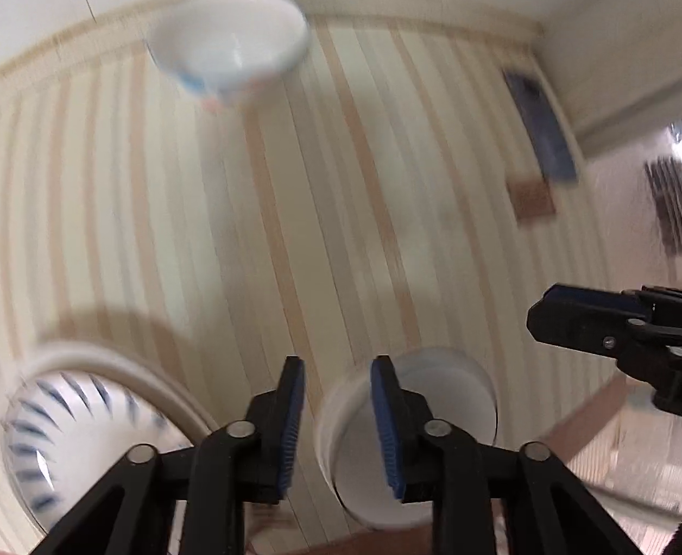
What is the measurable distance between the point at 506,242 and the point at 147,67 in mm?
383

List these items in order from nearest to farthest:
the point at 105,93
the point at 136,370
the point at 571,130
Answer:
the point at 136,370 < the point at 105,93 < the point at 571,130

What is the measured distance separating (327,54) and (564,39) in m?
0.36

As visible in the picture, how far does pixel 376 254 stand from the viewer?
257 millimetres

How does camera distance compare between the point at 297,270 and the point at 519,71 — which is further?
the point at 519,71

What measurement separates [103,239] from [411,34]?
37.4 cm

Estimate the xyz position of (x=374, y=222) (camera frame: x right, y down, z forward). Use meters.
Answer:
(0.027, -0.044, 0.260)

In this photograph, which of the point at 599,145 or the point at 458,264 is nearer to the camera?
the point at 458,264

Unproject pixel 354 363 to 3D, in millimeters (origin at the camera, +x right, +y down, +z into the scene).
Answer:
(11, 64, 244)

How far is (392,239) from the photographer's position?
0.26m

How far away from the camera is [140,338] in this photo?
210 mm

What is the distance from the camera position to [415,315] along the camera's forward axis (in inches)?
10.21

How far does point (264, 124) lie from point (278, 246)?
0.10 metres

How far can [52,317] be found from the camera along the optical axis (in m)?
0.19

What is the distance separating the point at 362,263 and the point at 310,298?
0.156 ft

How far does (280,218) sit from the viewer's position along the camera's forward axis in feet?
0.80

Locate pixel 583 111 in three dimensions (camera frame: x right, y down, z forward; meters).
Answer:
(0.353, -0.239, 0.342)

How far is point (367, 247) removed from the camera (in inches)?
10.10

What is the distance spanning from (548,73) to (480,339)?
42.4 centimetres

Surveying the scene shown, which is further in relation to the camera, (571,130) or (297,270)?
(571,130)

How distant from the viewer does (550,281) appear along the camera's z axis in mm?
299

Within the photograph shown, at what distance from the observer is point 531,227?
0.30 m

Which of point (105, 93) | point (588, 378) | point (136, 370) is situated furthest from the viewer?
point (588, 378)
